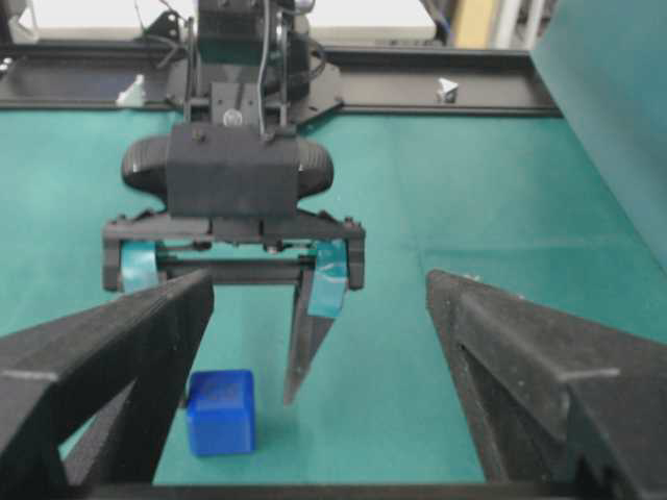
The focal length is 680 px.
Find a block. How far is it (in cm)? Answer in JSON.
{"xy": [221, 411], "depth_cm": 36.5}
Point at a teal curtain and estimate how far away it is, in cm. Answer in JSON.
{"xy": [615, 116], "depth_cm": 63.0}
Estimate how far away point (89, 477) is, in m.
0.115
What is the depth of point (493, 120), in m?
0.726
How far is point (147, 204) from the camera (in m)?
0.579
